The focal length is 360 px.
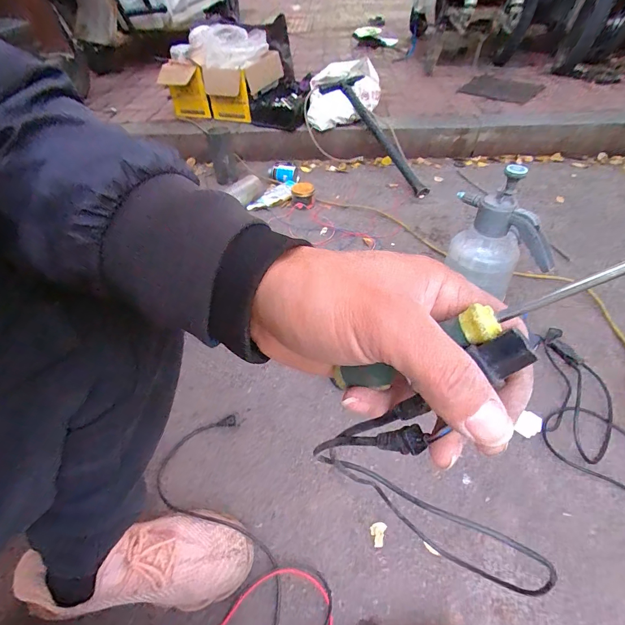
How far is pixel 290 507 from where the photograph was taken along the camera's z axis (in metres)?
0.568

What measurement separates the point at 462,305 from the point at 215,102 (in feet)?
5.319

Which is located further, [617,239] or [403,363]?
[617,239]

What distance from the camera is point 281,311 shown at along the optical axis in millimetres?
153

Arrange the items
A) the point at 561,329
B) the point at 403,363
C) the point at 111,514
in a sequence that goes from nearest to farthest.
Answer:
the point at 403,363
the point at 111,514
the point at 561,329

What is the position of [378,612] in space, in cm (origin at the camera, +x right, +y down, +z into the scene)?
(8.8, 39.9, 47.3)

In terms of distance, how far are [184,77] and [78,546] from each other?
61.69 inches

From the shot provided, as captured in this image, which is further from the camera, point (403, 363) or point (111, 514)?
point (111, 514)

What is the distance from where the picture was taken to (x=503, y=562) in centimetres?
50.4

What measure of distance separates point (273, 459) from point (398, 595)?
0.868ft

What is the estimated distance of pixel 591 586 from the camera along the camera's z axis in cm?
48.5

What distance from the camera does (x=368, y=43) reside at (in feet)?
6.749

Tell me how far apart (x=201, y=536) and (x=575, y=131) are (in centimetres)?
187.6

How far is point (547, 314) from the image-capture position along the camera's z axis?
80.9 centimetres

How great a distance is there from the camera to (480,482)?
58.8 centimetres

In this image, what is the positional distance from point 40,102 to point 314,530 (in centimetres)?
59.1

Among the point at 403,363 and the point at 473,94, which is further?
the point at 473,94

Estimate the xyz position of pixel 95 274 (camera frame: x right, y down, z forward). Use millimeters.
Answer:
(-121, -21, 198)

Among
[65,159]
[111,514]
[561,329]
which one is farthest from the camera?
[561,329]

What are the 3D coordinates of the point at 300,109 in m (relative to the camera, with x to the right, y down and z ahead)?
(-0.050, -0.826, 1.449)

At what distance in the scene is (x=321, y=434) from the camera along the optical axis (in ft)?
2.126

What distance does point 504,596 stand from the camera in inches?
18.98

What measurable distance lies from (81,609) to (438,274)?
1.853 ft
